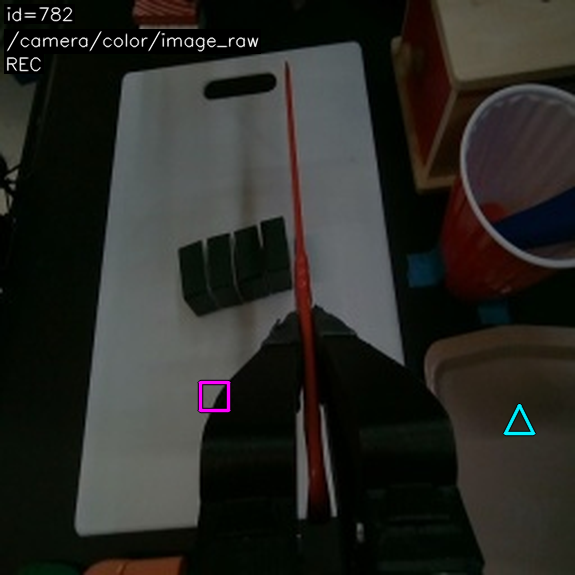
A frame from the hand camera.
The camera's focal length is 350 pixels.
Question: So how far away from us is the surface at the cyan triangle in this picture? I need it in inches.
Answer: Around 10.9 inches.

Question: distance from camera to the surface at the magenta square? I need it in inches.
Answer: Around 11.8 inches.

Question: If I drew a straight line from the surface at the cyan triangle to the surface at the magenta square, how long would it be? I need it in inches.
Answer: Around 9.8 inches.

